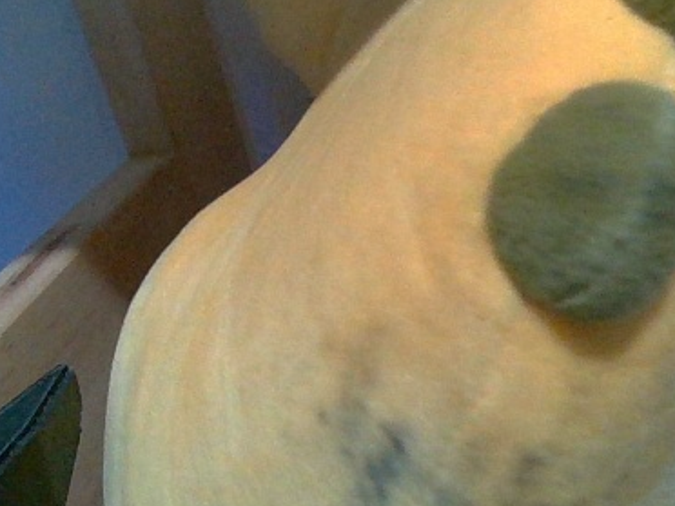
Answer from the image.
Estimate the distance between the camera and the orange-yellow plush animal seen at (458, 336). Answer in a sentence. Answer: From the lens, the orange-yellow plush animal seen at (458, 336) is about 0.061 m away.
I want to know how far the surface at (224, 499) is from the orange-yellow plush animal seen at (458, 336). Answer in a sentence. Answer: A straight line from the surface at (224, 499) to the orange-yellow plush animal seen at (458, 336) would be 0.032 m long.
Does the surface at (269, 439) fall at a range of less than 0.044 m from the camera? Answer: No
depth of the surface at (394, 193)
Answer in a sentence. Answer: Along the camera's viewing axis, the surface at (394, 193) is 0.067 m out.
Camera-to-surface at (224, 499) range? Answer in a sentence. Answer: The photo places the surface at (224, 499) at a depth of 0.075 m.
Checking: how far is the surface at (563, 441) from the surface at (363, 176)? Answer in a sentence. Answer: distance from the surface at (563, 441) to the surface at (363, 176) is roughly 0.030 m
